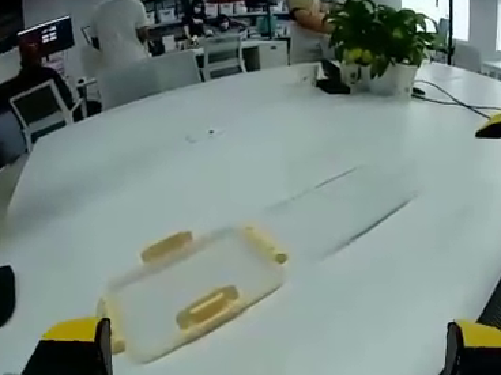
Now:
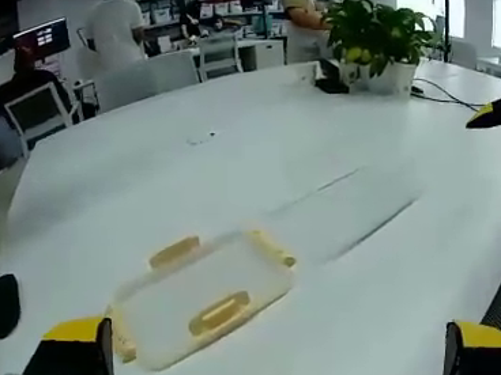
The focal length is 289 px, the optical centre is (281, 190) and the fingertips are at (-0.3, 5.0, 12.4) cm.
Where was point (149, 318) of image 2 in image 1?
[139, 311]
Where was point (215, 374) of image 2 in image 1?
[202, 368]
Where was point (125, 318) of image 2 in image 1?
[115, 311]
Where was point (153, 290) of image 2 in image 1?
[144, 284]
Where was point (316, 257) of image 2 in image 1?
[312, 253]
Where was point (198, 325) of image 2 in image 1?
[185, 318]
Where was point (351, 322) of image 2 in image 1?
[344, 319]
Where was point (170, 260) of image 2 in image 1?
[162, 254]
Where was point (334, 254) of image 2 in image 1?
[331, 250]
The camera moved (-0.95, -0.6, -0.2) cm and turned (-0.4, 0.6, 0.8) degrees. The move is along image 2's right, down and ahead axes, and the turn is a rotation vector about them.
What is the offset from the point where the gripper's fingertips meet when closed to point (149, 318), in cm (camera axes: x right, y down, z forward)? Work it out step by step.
Match in image 1: (139, 311)
Lens distortion: too large to triangulate
Depth by eye ≈ 23.9 cm
Right of the camera ≈ -12.8 cm
Down from the camera ≈ 12.4 cm
Offset = (right, down, depth) − fingertips = (-12.8, 12.4, 23.9) − (-0.3, 5.0, 12.4) = (-12.5, 7.4, 11.5) cm
If I closed now, would that point be between the fingertips? no
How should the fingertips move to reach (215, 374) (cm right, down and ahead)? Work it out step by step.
Match in image 1: (202, 368)
Lens distortion: too large to triangulate
Depth by eye ≈ 19.5 cm
Right of the camera ≈ -5.3 cm
Down from the camera ≈ 14.9 cm
Offset = (right, down, depth) − fingertips = (-5.3, 14.9, 19.5) − (-0.3, 5.0, 12.4) = (-5.0, 9.9, 7.1) cm
If I closed now, would that point be between the fingertips? no
